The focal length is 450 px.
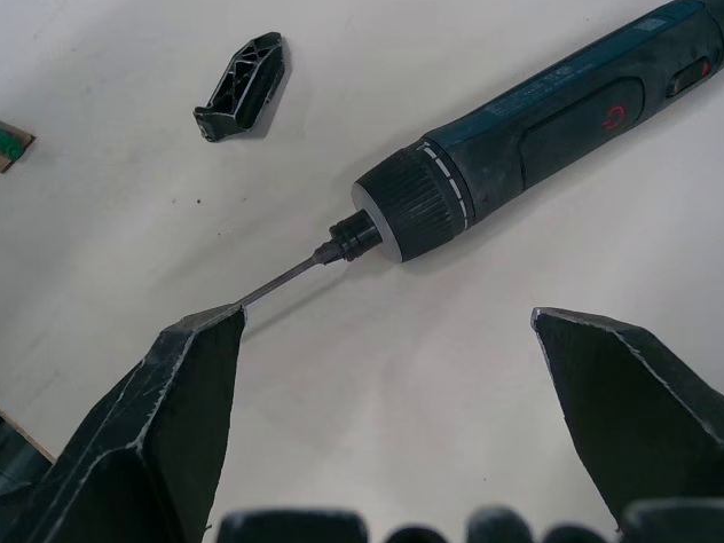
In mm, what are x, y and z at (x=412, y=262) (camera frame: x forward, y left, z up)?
(174, -20, 3)

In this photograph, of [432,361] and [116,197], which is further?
[116,197]

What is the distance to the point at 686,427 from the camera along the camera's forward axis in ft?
0.200

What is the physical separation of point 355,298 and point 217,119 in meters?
0.110

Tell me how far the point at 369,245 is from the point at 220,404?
0.090 metres

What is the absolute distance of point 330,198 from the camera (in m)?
0.192

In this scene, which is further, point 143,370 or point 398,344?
point 398,344

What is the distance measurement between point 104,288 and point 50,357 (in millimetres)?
35

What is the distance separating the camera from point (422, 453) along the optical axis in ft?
0.478

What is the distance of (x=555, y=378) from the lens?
0.096m

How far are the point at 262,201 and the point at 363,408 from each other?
9.9 centimetres

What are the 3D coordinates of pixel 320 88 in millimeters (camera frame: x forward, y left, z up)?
(217, 20, 88)

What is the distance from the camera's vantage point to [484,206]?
0.511ft

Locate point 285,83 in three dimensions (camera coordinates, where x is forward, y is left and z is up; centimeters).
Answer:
(22.3, 3.8, 9.4)

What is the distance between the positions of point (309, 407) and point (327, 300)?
40 mm

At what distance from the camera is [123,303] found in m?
0.190

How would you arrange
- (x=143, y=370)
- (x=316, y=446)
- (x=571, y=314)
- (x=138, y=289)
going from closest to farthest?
1. (x=143, y=370)
2. (x=571, y=314)
3. (x=316, y=446)
4. (x=138, y=289)

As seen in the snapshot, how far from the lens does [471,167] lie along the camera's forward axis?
15.2 centimetres

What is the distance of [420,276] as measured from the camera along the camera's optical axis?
0.172 m

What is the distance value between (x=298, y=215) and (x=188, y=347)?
0.411 ft

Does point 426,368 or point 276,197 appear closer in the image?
point 426,368

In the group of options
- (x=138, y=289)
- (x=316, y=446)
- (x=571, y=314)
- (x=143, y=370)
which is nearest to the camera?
(x=143, y=370)

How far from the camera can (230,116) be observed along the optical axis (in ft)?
0.676
